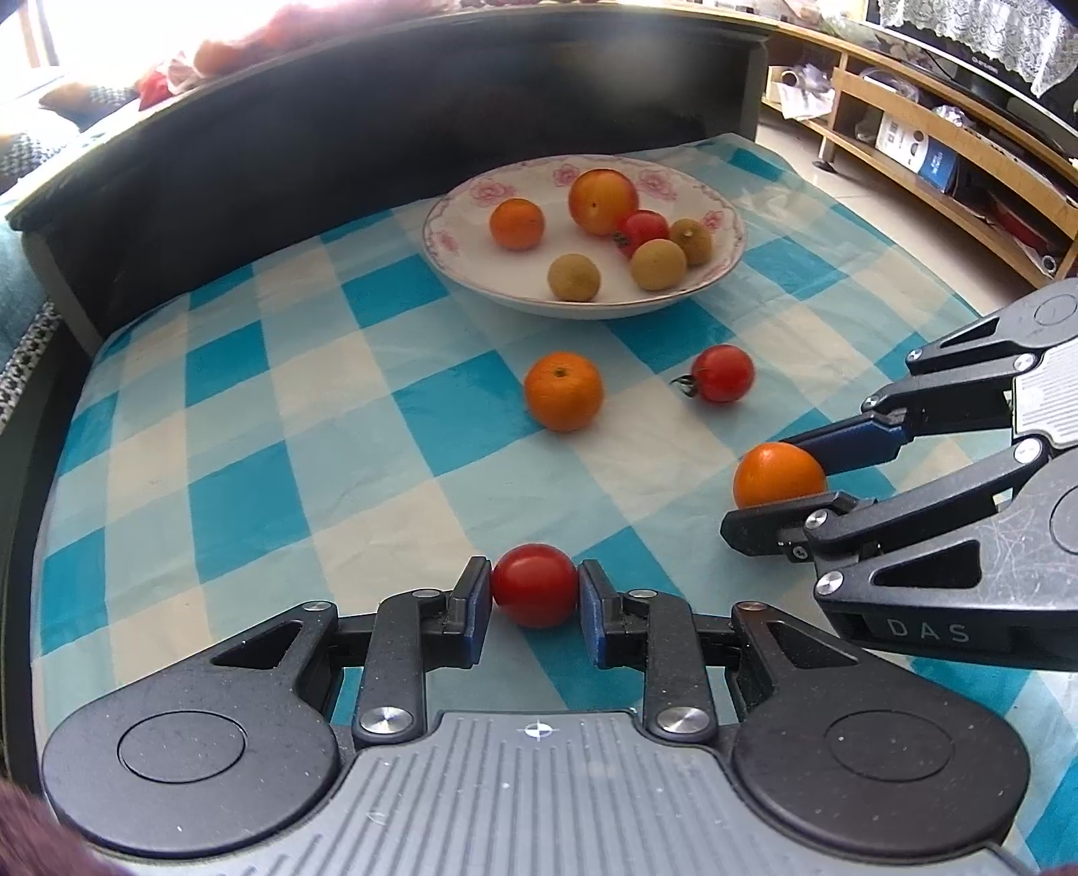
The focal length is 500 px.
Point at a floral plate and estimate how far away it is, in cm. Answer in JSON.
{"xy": [458, 244], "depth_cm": 26.2}
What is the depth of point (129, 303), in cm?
26.7
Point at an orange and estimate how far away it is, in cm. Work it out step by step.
Position in the image: (563, 385)
Edge pixels: (554, 352), (573, 430)
Apparent size = sqrt((573 - 554)^2 + (430 - 352)^2) = 80 px
Actual size: about 3.2 cm
Depth = focal length * actual size / apparent size = 500 * 3.2 / 80 = 20.0 cm
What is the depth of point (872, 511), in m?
0.10
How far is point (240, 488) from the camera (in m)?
0.19
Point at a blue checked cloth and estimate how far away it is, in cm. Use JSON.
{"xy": [316, 424], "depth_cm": 21.0}
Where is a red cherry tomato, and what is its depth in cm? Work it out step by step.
Position in the image: (533, 582)
Edge pixels: (534, 544), (534, 627)
Apparent size = 627 - 544 = 83 px
Actual size: about 2.5 cm
Depth = focal length * actual size / apparent size = 500 * 2.5 / 83 = 15.1 cm
